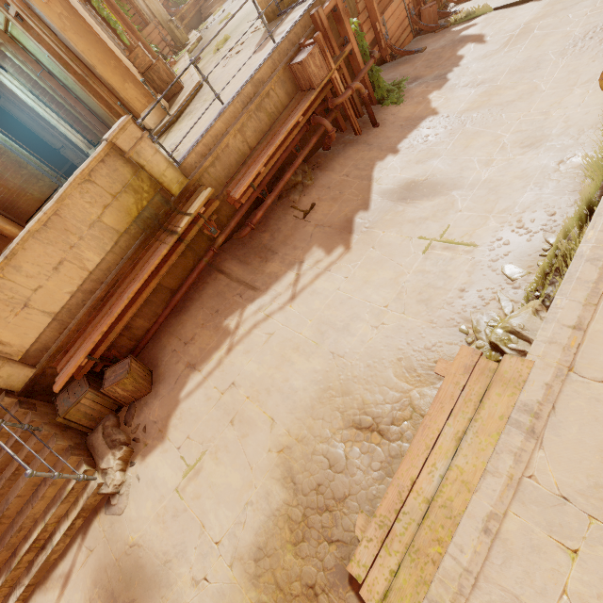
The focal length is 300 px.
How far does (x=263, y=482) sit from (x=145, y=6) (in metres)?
22.9

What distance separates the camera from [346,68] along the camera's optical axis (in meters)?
8.07

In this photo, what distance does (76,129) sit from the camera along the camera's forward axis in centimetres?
1069

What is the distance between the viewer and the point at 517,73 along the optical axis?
777cm

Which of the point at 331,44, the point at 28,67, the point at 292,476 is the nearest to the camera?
the point at 292,476

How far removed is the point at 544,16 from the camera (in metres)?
8.53

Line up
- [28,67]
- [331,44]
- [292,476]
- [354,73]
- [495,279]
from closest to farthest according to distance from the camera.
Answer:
[292,476]
[495,279]
[331,44]
[354,73]
[28,67]

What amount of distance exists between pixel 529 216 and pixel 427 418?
3.86 m

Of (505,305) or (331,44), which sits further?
(331,44)

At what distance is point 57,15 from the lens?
7.30 meters

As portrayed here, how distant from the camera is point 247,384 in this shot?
5.22 meters

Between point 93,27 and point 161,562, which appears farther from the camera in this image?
point 93,27

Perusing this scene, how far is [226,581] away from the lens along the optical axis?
3.72 m

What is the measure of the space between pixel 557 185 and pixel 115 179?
786 centimetres

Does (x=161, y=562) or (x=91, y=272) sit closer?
(x=161, y=562)

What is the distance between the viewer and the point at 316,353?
202 inches

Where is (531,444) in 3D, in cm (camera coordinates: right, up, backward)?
(215, -133, -281)

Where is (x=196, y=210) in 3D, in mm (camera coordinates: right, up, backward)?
(-2126, 1840, -6102)

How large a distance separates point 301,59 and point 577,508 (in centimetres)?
861

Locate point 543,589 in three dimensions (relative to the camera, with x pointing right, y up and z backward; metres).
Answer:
(1.90, -2.27, -2.37)

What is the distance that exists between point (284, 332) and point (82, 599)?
4.72 meters

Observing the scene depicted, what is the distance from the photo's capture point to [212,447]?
4.84 meters

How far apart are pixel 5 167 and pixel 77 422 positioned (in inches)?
372
